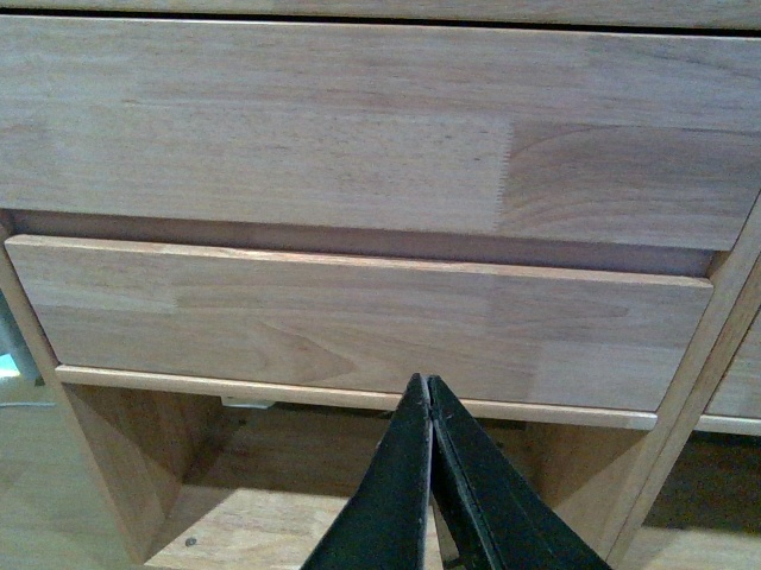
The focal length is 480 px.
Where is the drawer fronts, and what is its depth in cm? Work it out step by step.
Pixel: (358, 322)
Opposite edges: (36, 311), (683, 354)
Size in pixels = sqrt((683 - 36)**2 + (354 - 311)**2) = 648 px
Real size ~ 54.5 cm
Depth = focal length * real size / size in pixels = 480 * 54.5 / 648 = 40.4 cm
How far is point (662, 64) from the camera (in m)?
0.266
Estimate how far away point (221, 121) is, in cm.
30.7
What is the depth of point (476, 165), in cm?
30.8
